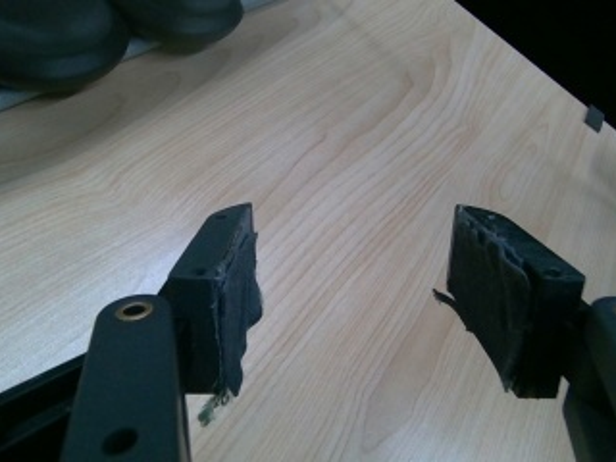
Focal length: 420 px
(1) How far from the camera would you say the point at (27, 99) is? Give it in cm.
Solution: 22.0 cm
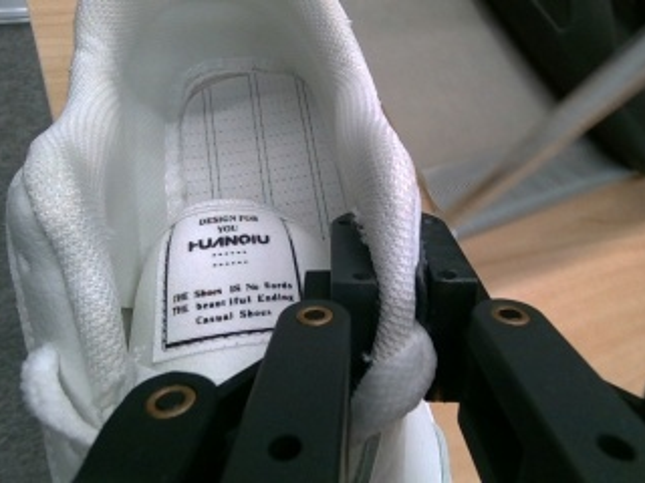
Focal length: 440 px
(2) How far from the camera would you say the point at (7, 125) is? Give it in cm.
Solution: 89.0 cm
